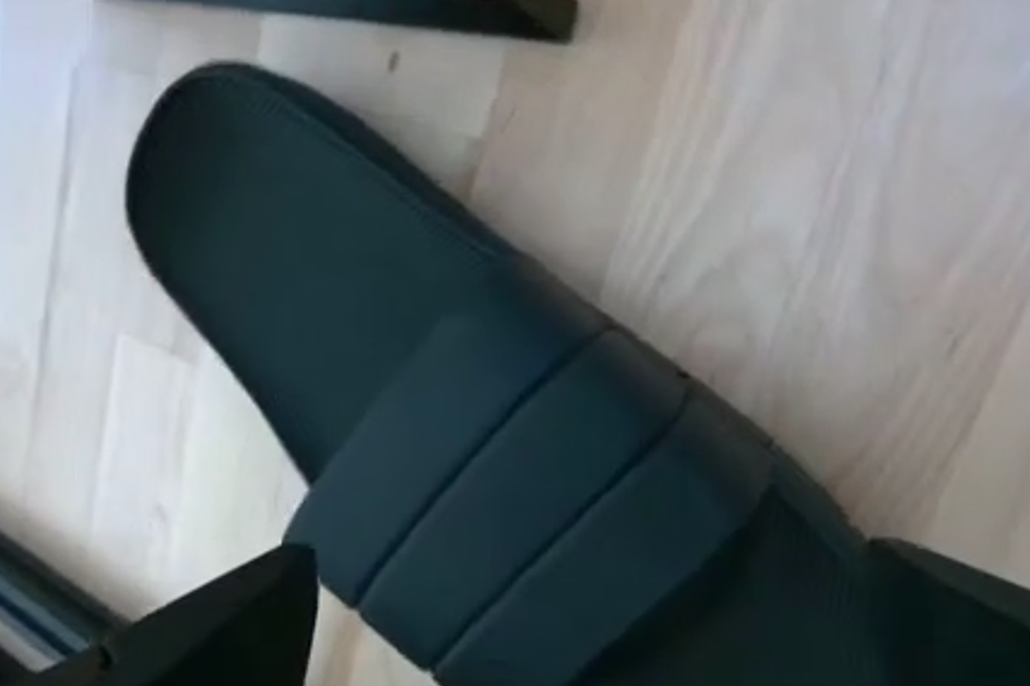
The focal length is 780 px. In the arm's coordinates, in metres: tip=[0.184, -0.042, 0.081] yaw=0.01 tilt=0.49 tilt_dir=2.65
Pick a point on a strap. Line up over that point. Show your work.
Strap: at (648, 535)
Where the gripper would land: (698, 487)
Error right in the picture: about -0.010 m
Error up in the picture: about -0.011 m
Picture right, in the arm's axes = (cos(yaw), sin(yaw)) = (cos(0.01), sin(0.01)) = (1.000, 0.010)
Picture up, in the arm's axes = (-sin(yaw), cos(yaw)) = (-0.010, 1.000)
Move = error right * picture right + error up * picture up = -0.010 * (1.000, 0.010) + (-0.011) * (-0.010, 1.000) = (-0.010, -0.011) m
New position = tip + move = (0.184, -0.042) + (-0.010, -0.011) = (0.174, -0.053) m
Length of the move = sqrt((-0.010)^2 + (-0.011)^2) = 0.015 m
Already lined up (within 0.02 m)? 0.015 < 0.02, so yes
